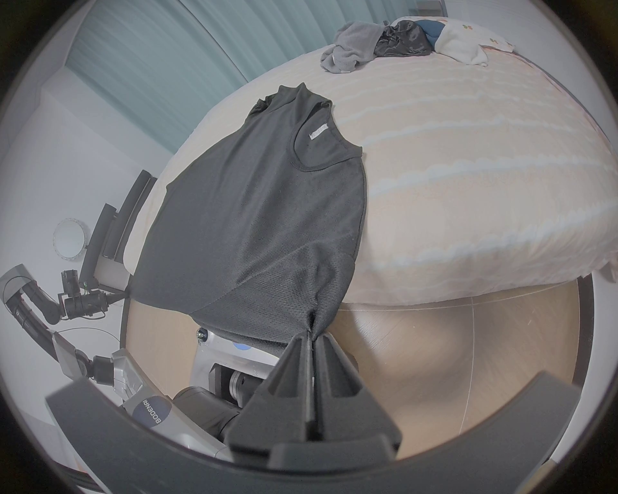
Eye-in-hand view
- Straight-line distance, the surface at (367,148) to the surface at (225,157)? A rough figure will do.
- I'd say 31cm.
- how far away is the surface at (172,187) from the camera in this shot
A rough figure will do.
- The camera is 46cm from the surface at (172,187).
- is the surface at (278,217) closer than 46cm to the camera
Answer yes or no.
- yes
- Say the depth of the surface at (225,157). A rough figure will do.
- Looks like 32cm.
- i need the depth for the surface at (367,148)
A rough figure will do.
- Approximately 17cm.
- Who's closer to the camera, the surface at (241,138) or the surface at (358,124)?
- Closer: the surface at (358,124)
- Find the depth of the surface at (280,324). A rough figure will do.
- Close to 12cm.
